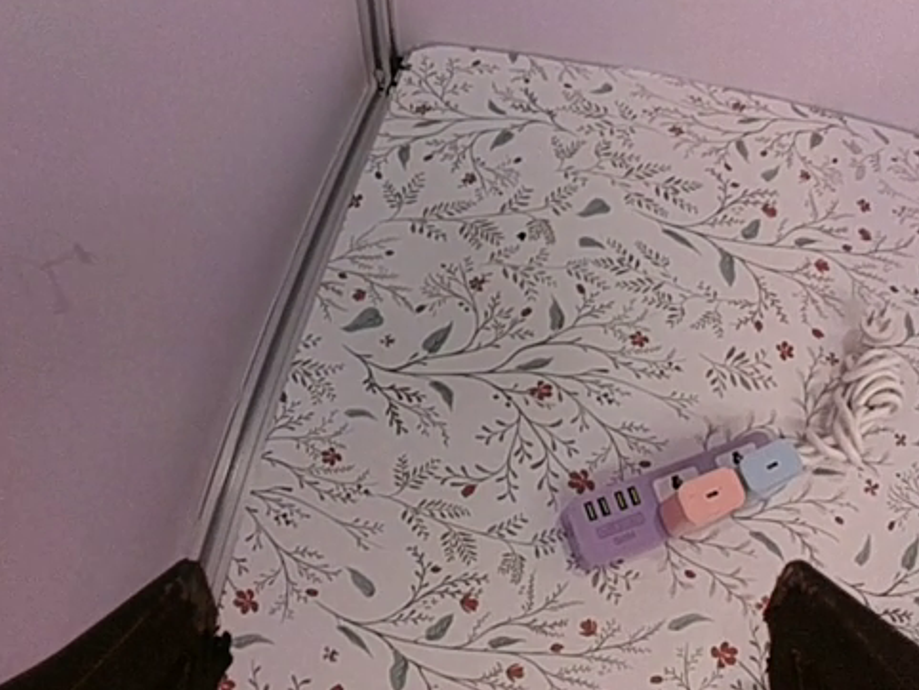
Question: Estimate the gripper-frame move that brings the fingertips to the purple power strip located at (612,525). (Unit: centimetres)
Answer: The gripper should go 7.9 centimetres to the right, 22.8 centimetres down and 23.2 centimetres forward.

